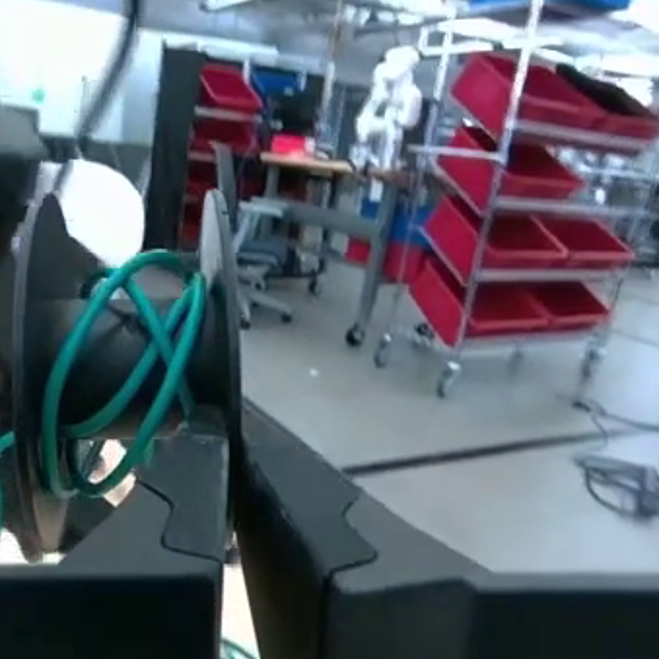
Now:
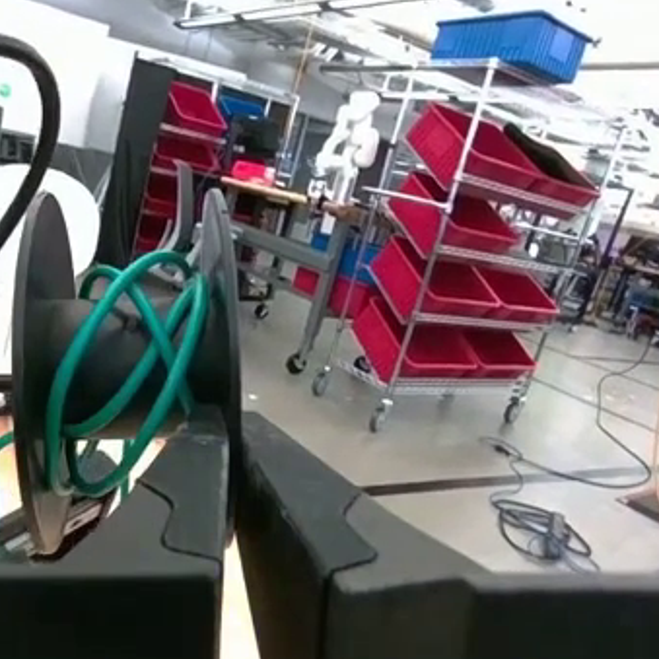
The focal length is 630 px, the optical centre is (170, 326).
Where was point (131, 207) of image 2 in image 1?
[173, 193]
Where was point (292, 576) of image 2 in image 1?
on the gripper
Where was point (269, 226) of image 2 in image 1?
[315, 199]
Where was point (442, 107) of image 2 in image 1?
[485, 55]
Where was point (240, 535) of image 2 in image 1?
on the gripper
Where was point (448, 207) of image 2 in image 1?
[501, 158]
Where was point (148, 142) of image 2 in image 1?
[184, 128]
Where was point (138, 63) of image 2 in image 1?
[167, 51]
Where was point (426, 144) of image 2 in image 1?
[472, 95]
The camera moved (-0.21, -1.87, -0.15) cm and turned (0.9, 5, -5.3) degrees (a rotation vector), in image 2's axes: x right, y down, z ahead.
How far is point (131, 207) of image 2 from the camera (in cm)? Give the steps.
Match in image 1: (173, 193)
Lens distortion: small
Without the rotation = (173, 193) rotated by (-0.9, -5, 5.3) degrees = (130, 201)
Parallax in y = 201 - 207 = -6 px, too small to triangulate
Estimated depth ~ 479.9 cm
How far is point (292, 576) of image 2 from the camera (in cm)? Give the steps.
Match in image 1: it moves with the camera, so can't triangulate
Estimated depth ~ 6.9 cm
